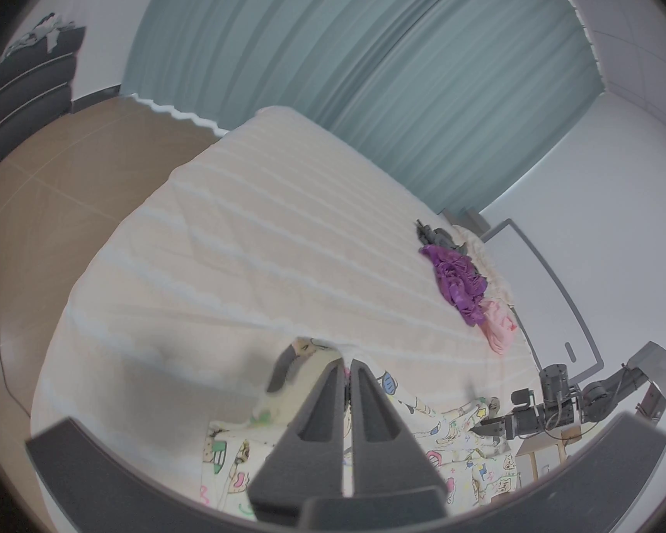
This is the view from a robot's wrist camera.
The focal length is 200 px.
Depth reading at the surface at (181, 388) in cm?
It's about 13.3 centimetres away.
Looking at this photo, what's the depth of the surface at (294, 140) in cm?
Around 59.7 centimetres.
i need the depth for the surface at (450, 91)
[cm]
About 92.5 centimetres from the camera.
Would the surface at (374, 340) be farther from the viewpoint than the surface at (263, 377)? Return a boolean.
True
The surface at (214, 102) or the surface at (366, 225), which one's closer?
Pretty sure it's the surface at (366, 225).
